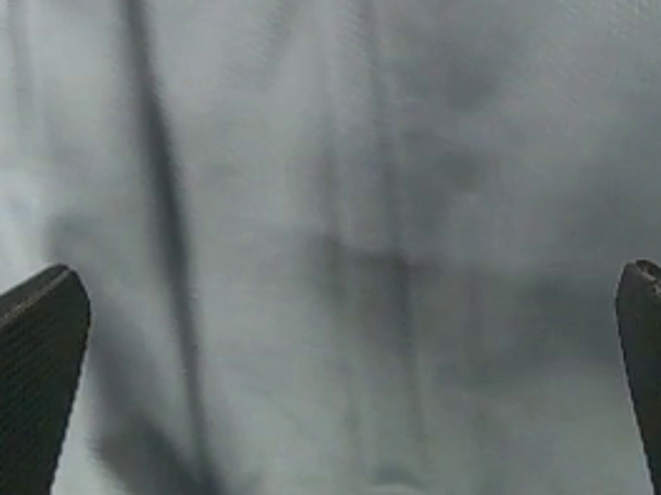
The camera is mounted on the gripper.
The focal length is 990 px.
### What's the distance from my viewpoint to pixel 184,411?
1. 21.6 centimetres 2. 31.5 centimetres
1.

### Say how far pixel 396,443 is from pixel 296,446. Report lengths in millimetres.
23 millimetres.

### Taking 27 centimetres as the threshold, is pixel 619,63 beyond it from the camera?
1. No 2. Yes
1.

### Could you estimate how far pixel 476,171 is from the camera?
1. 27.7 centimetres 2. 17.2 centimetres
2.

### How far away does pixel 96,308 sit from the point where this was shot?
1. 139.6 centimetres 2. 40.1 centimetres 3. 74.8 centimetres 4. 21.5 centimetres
4.

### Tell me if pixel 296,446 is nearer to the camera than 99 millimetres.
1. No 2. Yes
1.

